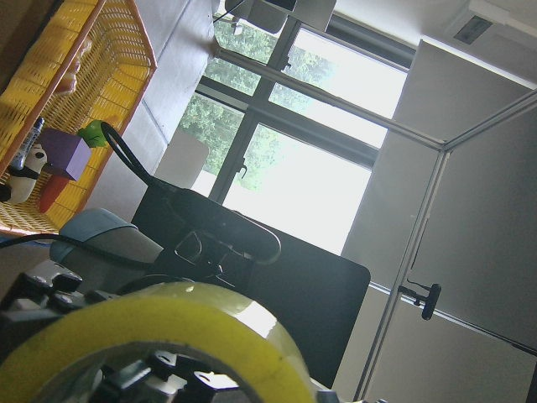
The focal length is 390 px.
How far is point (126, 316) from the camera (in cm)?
11.8
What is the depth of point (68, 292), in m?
0.182
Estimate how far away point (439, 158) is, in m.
1.402
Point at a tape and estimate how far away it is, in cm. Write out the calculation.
Pixel: (207, 319)
Edges: (24, 342), (294, 342)
Apparent size = 294 - 24 = 270 px
Real size ≈ 8.6 cm
Distance from the camera = focal length × real size / apparent size = 390 × 8.6 / 270 = 12.4 cm
